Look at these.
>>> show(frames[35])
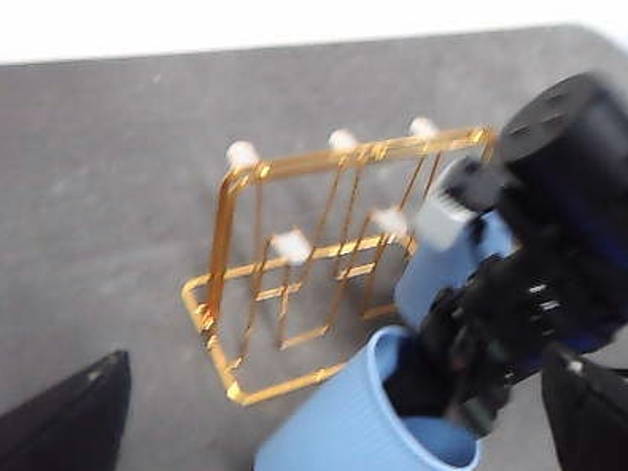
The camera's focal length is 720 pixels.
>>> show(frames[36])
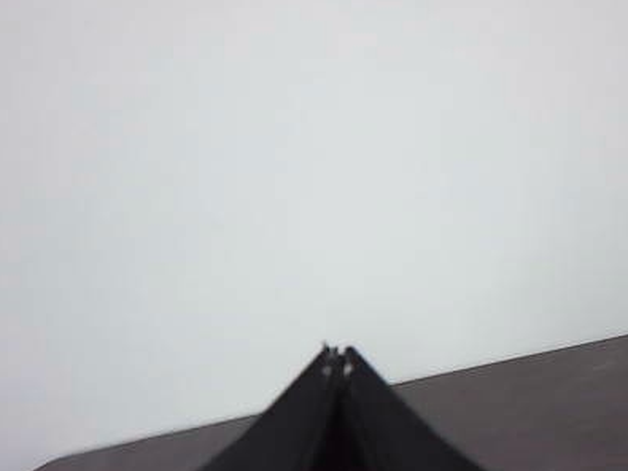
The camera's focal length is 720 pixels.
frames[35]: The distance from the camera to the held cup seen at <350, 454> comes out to 37.0 cm.
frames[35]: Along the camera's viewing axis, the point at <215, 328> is 58.6 cm out.
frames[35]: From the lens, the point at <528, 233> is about 35.4 cm away.
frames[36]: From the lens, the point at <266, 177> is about 76.2 cm away.
